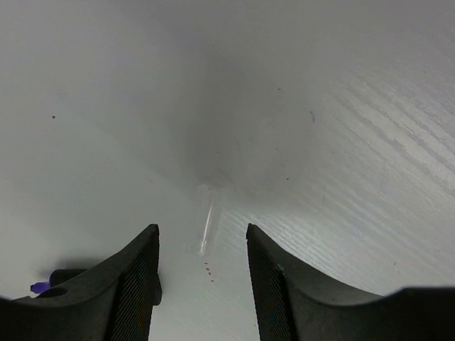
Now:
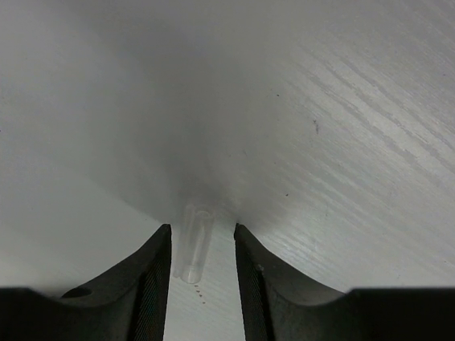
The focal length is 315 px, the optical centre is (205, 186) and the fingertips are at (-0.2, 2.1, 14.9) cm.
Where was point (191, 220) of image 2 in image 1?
[202, 198]
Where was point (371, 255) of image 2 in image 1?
[367, 240]
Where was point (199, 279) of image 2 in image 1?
[209, 255]
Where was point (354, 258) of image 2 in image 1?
[350, 243]
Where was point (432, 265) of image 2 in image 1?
[426, 254]
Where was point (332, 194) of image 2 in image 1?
[328, 180]
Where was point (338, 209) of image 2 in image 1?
[334, 194]
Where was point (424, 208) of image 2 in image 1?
[415, 195]
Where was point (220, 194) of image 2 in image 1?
[228, 176]
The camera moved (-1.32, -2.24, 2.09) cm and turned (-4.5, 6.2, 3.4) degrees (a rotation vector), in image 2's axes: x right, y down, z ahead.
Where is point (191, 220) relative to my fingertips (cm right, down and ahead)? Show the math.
In image 1: (202, 198)
Lens distortion: small
With the camera's turn undone = (202, 198) rotated by (4.5, -6.2, -3.4) degrees = (168, 174)
Parallax in y = 174 - 220 = -46 px
Pixels from centre = 174 - 186 = -12 px
Depth = (focal length × move down - pixels from centre × move ahead) / parallax = (315 × (-2.24) - (-12) × 2.09) / (-46) = (-705.6 - (-25.08)) / (-46) = -680.52 / (-46) = 14.8 cm
Right of the camera = (x - centre x) × depth / focal length = (191 - 205) × 14.8 / 315 = -0.7 cm
Down from the camera = (y - centre y) × depth / focal length = (220 - 186) × 14.8 / 315 = 1.6 cm
From the fingertips = (right, down, depth) - fingertips = (-0.7, 1.6, 14.8) - (-0.2, 2.1, 14.9) = (-0.5, -0.5, -0.1) cm
Is that point where the fingertips would close? yes
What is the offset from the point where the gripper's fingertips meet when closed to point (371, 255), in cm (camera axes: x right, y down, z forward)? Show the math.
In image 1: (367, 240)
Lens distortion: small
With the camera's turn undone = (367, 240) rotated by (4.5, -6.2, -3.4) degrees = (327, 205)
Parallax in y = 205 - 255 = -50 px
Pixels from centre = 205 - 186 = 19 px
Depth = (focal length × move down - pixels from centre × move ahead) / parallax = (315 × (-2.24) - 19 × 2.09) / (-50) = (-705.6 - 39.71) / (-50) = -745.31 / (-50) = 14.9 cm
Right of the camera = (x - centre x) × depth / focal length = (371 - 205) × 14.9 / 315 = 7.9 cm
Down from the camera = (y - centre y) × depth / focal length = (255 - 186) × 14.9 / 315 = 3.3 cm
From the fingertips = (right, down, depth) - fingertips = (7.9, 3.3, 14.9) - (-0.2, 2.1, 14.9) = (8.1, 1.2, 0.0) cm
Is that point where the fingertips would close? no
